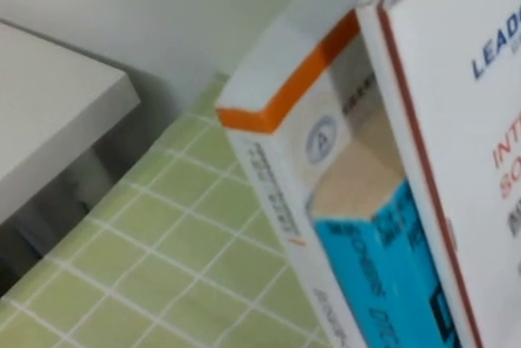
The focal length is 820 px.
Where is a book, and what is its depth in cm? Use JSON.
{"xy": [363, 211], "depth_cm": 21.6}
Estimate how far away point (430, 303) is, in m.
0.244
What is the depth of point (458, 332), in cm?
25.3
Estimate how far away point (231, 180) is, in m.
0.605
